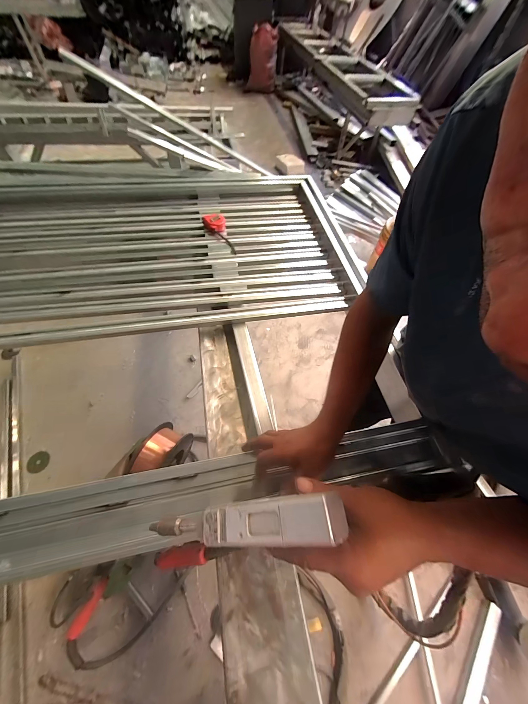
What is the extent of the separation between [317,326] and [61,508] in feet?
4.817

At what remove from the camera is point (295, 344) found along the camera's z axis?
61.49 inches

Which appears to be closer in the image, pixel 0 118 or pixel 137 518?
pixel 137 518

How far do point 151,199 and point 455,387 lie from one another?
1.110 meters

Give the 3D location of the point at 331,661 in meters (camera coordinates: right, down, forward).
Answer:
(0.248, 1.146, 0.912)

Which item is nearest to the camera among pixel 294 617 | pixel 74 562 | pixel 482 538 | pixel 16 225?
pixel 482 538

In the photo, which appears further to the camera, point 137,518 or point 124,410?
point 124,410

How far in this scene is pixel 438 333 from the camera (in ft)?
0.859

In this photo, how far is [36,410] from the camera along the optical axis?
1.231 metres

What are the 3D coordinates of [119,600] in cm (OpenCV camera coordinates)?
(-54.7, 94.4, 93.6)

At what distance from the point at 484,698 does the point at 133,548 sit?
1466 mm

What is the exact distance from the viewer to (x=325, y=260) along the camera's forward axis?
33.05 inches

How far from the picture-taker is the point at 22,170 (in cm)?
114.4

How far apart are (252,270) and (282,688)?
90.6cm

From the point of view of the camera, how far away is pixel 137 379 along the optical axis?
135.6 cm

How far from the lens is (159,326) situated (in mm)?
661

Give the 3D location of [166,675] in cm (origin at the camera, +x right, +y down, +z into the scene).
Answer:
(-33.8, 111.9, 85.5)

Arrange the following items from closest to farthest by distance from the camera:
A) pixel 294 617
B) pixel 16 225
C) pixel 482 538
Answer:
pixel 482 538
pixel 294 617
pixel 16 225

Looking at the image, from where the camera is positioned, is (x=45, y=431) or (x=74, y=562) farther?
(x=45, y=431)

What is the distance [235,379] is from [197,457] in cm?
73.5

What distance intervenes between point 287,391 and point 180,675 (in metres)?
1.150

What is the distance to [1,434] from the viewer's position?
1.226 meters

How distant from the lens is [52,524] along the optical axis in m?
0.421
